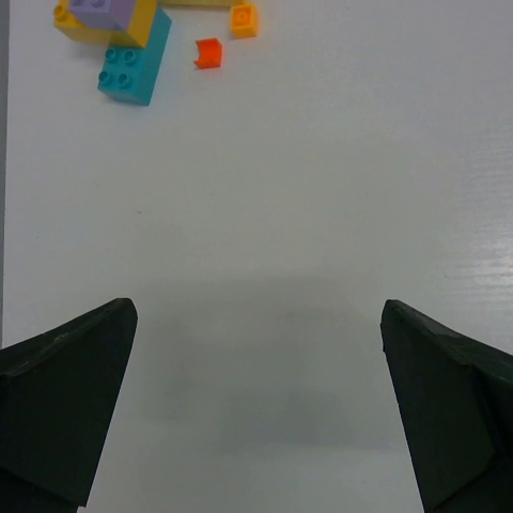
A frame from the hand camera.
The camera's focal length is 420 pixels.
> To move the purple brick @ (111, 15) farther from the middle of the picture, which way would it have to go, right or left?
left
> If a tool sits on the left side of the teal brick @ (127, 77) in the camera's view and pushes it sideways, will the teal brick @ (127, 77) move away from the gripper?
no
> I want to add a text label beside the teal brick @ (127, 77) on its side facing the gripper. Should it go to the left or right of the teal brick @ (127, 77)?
right
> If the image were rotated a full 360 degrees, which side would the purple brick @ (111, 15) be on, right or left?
left
